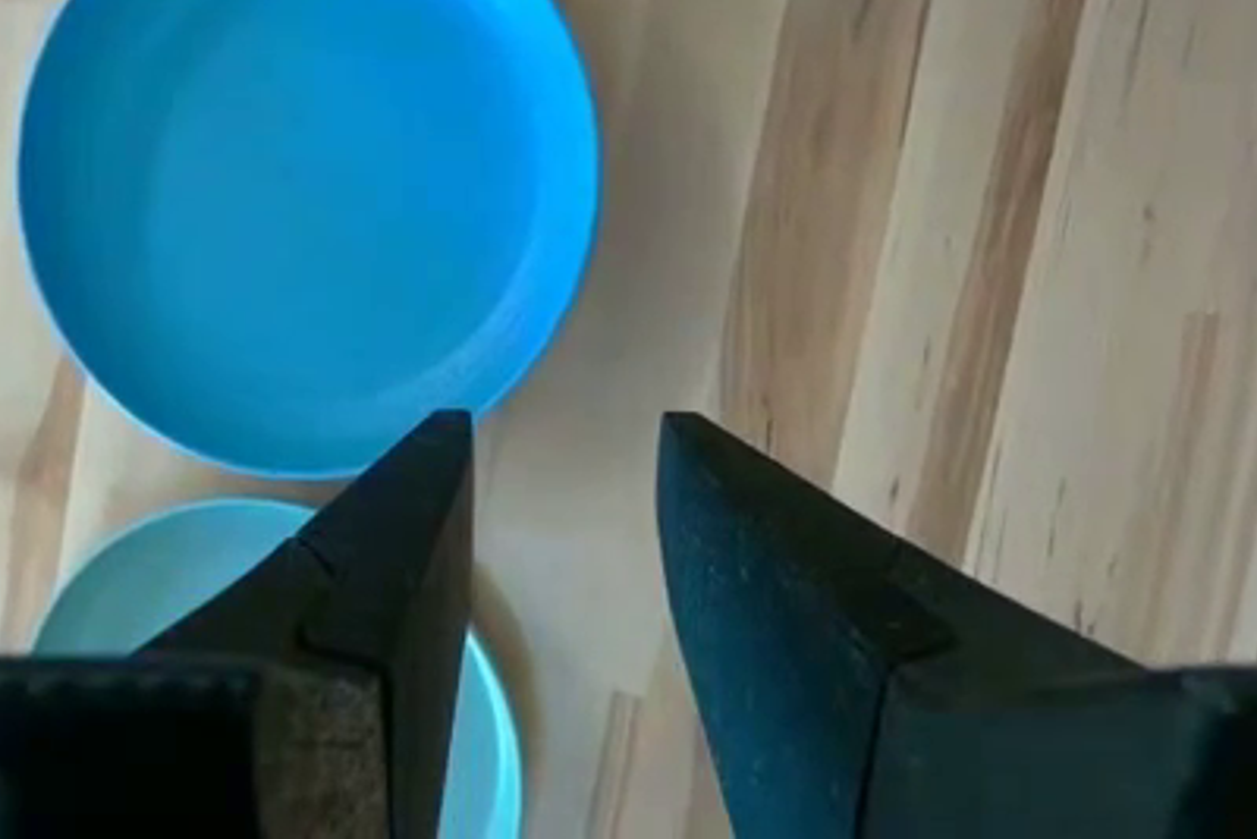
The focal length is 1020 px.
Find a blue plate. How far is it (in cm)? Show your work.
Location: (306, 158)
Edges: (43, 291), (571, 39)
Size in pixels = √((571 − 43)² + (291 − 39)²) = 585 px
True size ≈ 19.7 cm
Distance = focal length × true size / size in pixels = 1020 × 19.7 / 585 = 34.3 cm
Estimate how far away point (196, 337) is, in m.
0.360
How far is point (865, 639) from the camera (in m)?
0.062
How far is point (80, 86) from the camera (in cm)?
34.8
